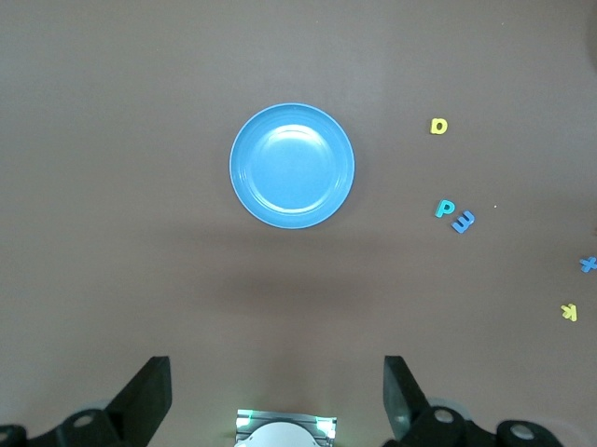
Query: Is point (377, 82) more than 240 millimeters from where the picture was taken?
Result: Yes
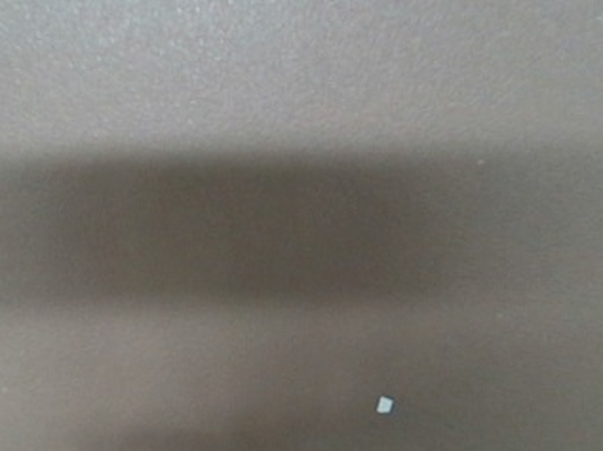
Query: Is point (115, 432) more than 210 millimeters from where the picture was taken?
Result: No
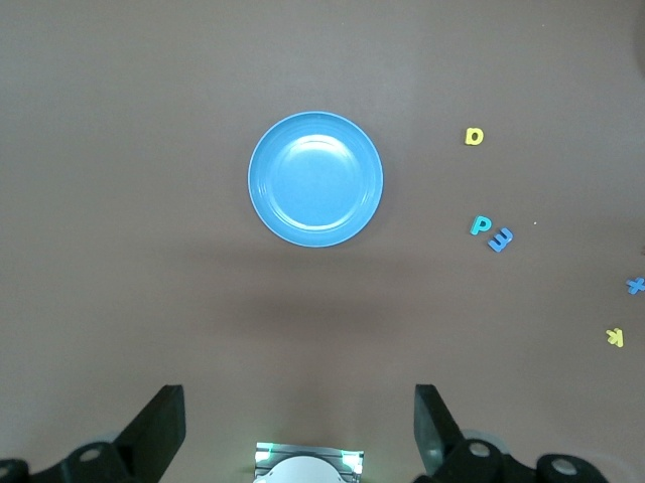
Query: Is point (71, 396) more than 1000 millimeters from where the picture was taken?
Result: No
